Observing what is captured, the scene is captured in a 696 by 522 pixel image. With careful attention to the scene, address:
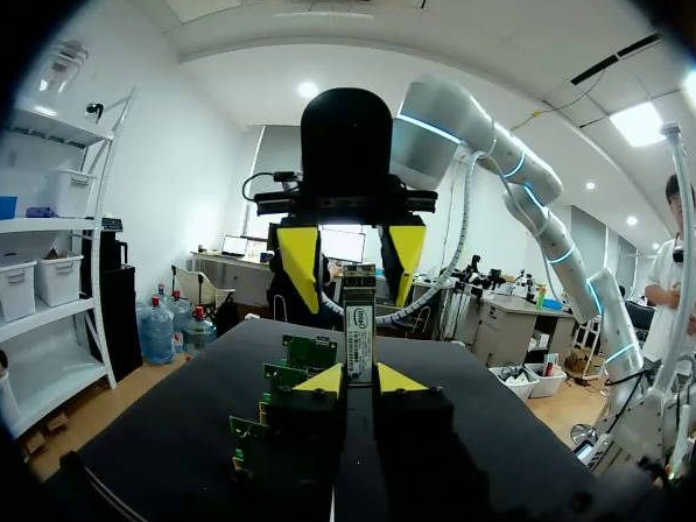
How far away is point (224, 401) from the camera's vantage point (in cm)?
30.1

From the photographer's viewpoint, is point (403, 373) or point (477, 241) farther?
point (477, 241)

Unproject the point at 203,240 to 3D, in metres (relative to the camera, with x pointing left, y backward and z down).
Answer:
(1.752, -2.601, -0.265)

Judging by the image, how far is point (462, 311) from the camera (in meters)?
2.289

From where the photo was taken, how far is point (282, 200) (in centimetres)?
17.7

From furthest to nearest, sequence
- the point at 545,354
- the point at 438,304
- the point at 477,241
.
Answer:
the point at 477,241 > the point at 438,304 > the point at 545,354

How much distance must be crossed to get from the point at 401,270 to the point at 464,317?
8.023ft

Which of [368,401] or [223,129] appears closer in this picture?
[368,401]

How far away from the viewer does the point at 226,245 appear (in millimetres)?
2611

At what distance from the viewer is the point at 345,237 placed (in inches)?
113.41

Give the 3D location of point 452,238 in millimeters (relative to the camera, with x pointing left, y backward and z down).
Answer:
(-1368, -3001, -309)

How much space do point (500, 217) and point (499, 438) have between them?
3.360 meters

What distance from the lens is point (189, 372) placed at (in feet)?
1.135

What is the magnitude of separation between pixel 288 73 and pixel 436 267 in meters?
2.807

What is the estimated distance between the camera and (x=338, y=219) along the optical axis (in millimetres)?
181

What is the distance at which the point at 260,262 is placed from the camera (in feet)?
8.002

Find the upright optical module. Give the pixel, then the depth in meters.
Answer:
[359, 321], 0.108 meters

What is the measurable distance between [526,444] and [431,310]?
6.273 feet
